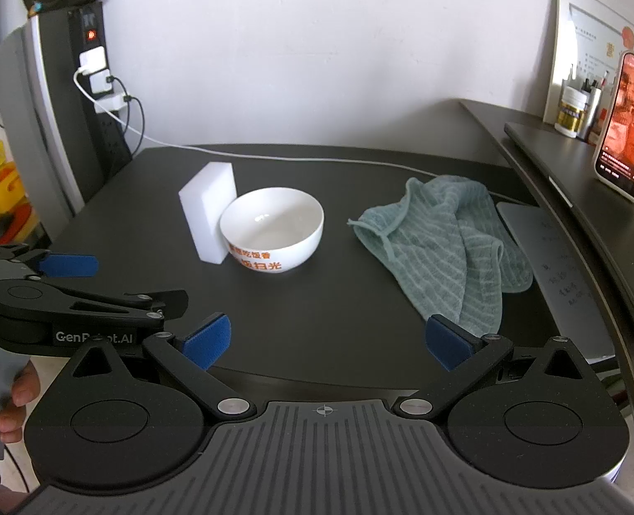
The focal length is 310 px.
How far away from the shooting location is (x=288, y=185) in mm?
500

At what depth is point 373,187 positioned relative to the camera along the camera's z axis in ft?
1.61

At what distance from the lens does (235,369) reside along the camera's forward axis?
273 millimetres

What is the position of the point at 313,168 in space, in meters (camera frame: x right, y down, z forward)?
(-0.006, -0.161, 0.539)

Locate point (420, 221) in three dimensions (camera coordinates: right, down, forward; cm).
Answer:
(14.5, -5.0, 41.5)

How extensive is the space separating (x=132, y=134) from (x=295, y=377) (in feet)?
2.39

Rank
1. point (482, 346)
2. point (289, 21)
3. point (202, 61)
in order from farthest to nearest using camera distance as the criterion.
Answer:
1. point (202, 61)
2. point (289, 21)
3. point (482, 346)

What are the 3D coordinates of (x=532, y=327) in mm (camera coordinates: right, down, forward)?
(249, 84, 288)

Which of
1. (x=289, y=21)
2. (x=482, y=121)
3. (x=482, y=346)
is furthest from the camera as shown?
(x=289, y=21)

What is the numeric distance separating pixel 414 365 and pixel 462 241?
0.573 ft

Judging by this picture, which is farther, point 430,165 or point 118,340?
point 430,165

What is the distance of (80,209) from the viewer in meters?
0.56

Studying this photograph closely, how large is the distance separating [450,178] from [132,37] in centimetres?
74.3

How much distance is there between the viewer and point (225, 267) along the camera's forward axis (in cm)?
36.6

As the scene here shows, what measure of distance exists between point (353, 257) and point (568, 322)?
0.29m

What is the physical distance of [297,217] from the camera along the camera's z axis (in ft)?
1.28

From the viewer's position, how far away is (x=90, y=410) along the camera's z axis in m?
0.05

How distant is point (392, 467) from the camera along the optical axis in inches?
1.63

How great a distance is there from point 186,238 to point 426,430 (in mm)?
417

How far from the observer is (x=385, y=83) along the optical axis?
50.4 centimetres

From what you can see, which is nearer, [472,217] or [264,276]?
[264,276]

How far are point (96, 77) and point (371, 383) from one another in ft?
2.39

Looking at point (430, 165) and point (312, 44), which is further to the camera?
point (430, 165)
